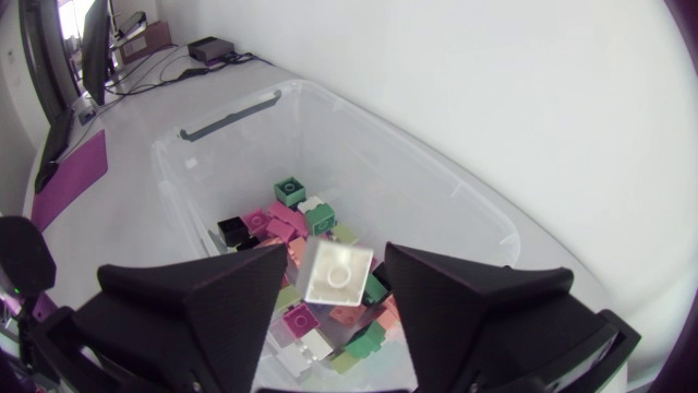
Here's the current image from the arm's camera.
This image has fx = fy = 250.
How far is it from the point at x=421, y=105 over to the container at x=436, y=180?
[A] 23.0cm
[B] 32.9cm
[C] 47.1cm
[D] 16.1cm
=> [B] 32.9cm
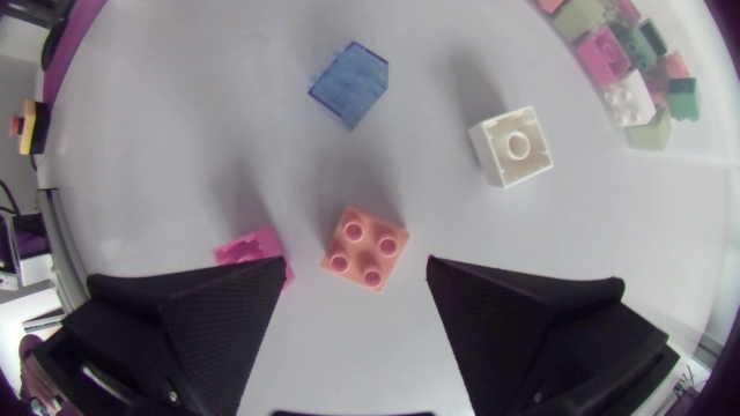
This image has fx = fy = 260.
How far is it from the single-stud brick at x=512, y=146 over to the four-stud brick at x=364, y=250?
[A] 5.3cm
[B] 8.4cm
=> [B] 8.4cm
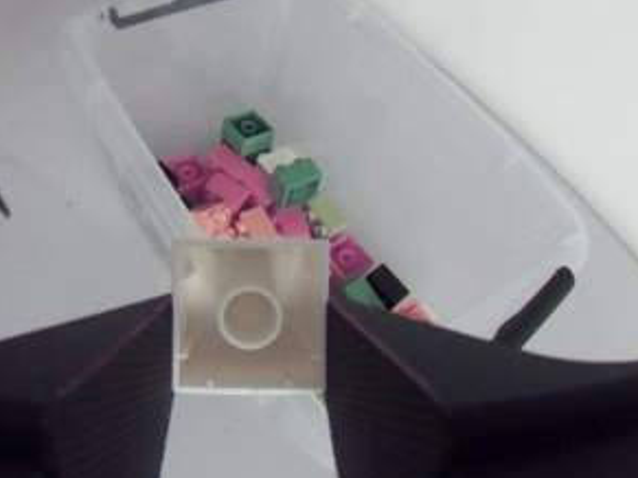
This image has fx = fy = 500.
How far is it from the white square brick at x=248, y=316 over to the point at x=575, y=165?
[A] 16.0cm
[B] 54.0cm
[C] 29.4cm
=> [B] 54.0cm
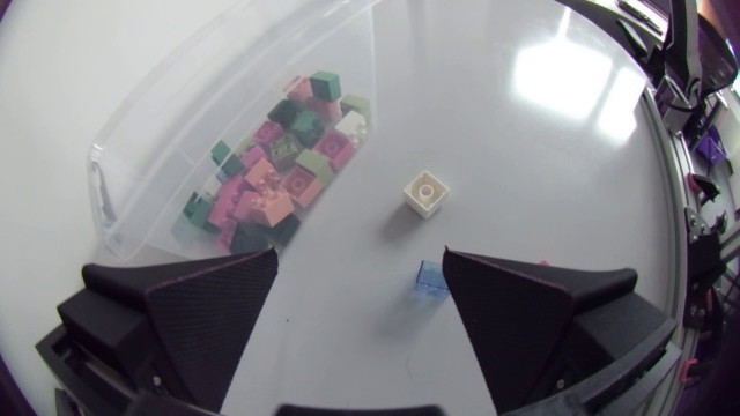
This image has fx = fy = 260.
How far is it from the point at x=339, y=343 over to the point at x=243, y=193?
[A] 1.4cm
[B] 6.9cm
[C] 15.1cm
[D] 3.1cm
=> [C] 15.1cm
